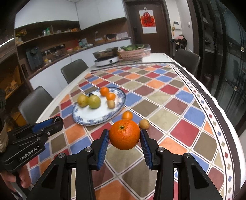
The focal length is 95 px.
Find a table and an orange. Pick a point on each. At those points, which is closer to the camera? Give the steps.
Table: at (161, 117), depth ≈ 25.6 cm
Orange: at (124, 134), depth ≈ 10.4 cm
Comparison: 10.4 < 25.6
Closer: orange
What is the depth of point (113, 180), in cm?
14.7
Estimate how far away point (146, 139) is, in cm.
9.5
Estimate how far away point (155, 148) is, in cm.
8.0
